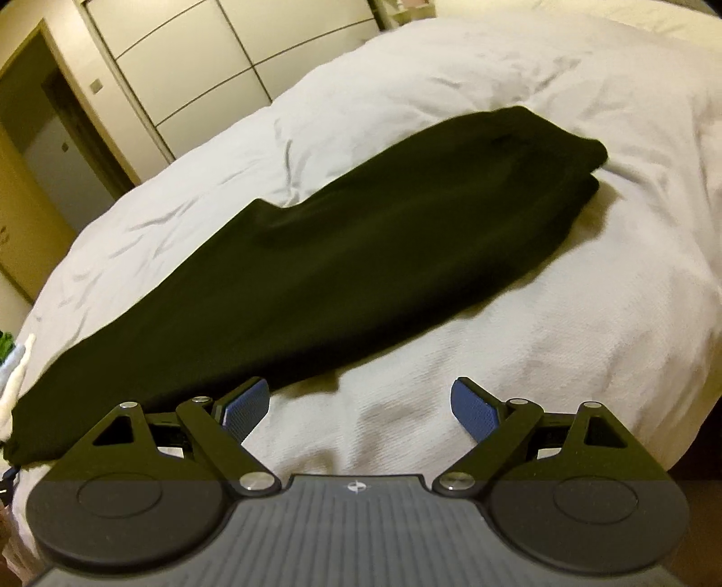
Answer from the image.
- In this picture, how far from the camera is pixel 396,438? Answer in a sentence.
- The z-distance from the camera to pixel 396,438 is 154 millimeters.
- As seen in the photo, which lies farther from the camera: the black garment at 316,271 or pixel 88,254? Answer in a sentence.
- Of the two, the black garment at 316,271 and pixel 88,254, the farther is pixel 88,254.
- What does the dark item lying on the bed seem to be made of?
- It seems to be made of soft fabric.
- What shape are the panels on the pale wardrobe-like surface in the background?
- They are rectangular.
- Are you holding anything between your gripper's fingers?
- No, they're empty.
